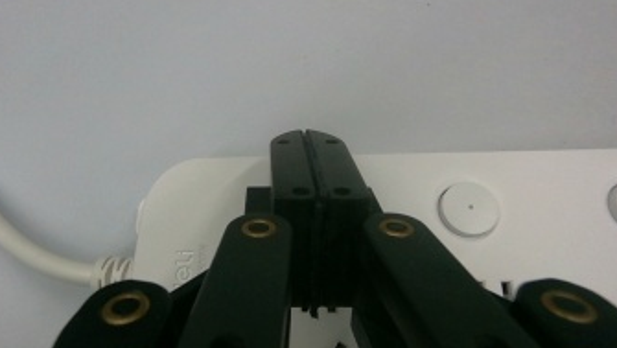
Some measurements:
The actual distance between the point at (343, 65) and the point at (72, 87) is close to 11.6 centimetres.
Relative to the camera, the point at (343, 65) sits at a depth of 16.6 centimetres.
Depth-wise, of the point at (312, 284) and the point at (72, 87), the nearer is the point at (312, 284).
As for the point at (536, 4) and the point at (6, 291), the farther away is the point at (536, 4).
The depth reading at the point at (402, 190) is 12.4 centimetres.
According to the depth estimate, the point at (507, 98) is 15.8 centimetres from the camera.
